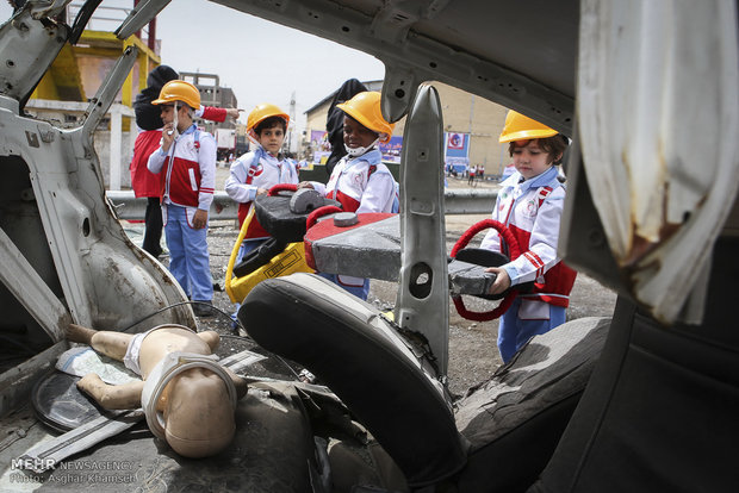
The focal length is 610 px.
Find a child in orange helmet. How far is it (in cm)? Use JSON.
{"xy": [531, 232], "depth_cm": 235.2}
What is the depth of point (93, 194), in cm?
215.6
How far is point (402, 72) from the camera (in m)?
1.634
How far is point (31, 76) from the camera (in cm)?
195.6
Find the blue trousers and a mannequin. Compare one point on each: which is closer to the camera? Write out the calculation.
Blue trousers: pixel (188, 255), depth ≈ 359.8 cm
Mannequin: pixel (179, 395), depth ≈ 141.2 cm
Comparison: 141.2 < 359.8
Closer: mannequin
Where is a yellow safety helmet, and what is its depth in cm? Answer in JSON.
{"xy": [523, 129], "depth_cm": 230.7}
